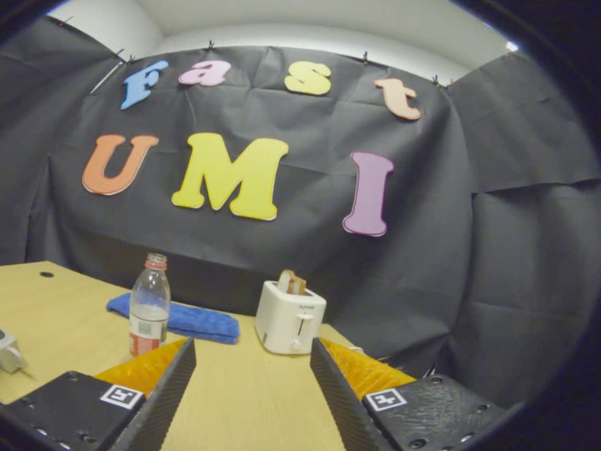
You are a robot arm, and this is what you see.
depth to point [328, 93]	0.81 m.
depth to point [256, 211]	0.72 m.
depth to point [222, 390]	0.28 m.
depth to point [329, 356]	0.12 m.
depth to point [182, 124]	0.75 m.
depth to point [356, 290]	0.74 m.
